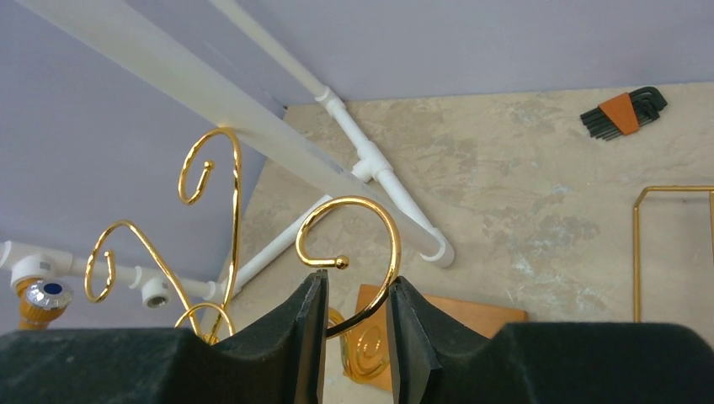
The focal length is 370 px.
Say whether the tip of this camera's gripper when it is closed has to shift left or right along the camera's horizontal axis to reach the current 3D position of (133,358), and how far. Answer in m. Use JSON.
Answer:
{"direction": "left", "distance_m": 0.018}

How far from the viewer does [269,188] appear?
72.0 cm

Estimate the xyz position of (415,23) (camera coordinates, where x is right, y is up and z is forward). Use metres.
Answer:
(0.065, 0.231, 0.457)

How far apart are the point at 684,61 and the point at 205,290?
71.5cm

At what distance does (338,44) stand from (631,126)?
397 millimetres

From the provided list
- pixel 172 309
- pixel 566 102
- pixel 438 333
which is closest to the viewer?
pixel 438 333

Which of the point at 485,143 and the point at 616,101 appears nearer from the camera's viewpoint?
the point at 616,101

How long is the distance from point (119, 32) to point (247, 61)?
550 mm

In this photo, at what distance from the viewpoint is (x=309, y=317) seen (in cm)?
9.2

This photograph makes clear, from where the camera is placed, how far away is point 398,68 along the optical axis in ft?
1.81

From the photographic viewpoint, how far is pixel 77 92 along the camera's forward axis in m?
0.52

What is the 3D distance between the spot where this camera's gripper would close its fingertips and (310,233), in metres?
0.48

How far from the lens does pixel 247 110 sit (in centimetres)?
21.1

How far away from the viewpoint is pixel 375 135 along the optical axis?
61.7 centimetres

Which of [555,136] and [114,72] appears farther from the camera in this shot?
[114,72]

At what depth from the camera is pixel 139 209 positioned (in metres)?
0.60

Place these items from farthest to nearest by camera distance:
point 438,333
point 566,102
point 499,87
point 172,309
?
point 172,309
point 499,87
point 566,102
point 438,333

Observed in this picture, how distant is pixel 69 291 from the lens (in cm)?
37.8

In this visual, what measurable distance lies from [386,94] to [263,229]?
1.085 ft

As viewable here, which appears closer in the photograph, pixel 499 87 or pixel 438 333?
pixel 438 333

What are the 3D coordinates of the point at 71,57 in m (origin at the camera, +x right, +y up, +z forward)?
(-0.413, 0.211, 0.509)

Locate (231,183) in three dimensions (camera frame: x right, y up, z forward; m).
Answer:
(-0.264, 0.046, 0.727)

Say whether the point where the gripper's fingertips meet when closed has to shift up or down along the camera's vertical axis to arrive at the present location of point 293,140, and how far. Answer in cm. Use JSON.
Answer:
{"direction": "up", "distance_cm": 7.0}

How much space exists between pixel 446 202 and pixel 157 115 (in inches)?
19.46

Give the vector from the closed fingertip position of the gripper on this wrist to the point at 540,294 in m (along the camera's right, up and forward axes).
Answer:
(0.197, -0.070, 0.253)

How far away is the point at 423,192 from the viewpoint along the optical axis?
528mm

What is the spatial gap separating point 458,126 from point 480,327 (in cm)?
28.6
